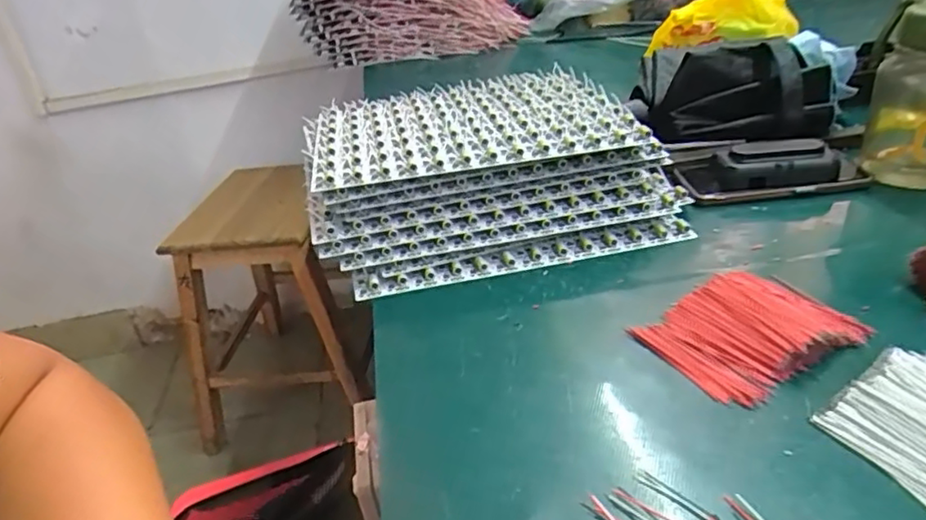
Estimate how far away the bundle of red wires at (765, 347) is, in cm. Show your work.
Edge pixels: (627, 329), (873, 331)
Real size ≈ 16.0 cm
Size in the image = √((873 − 627)² + (331 − 329)²) = 246 px
Focal length ≈ 620 px
Distance from the camera = focal length × real size / size in the image = 620 × 16.0 / 246 = 40.3 cm
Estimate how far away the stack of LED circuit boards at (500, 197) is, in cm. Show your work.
Edge pixels: (307, 217), (665, 151)
Real size ≈ 36.3 cm
Size in the image = √((665 − 307)² + (217 − 151)²) = 364 px
Distance from the camera = focal length × real size / size in the image = 620 × 36.3 / 364 = 61.8 cm
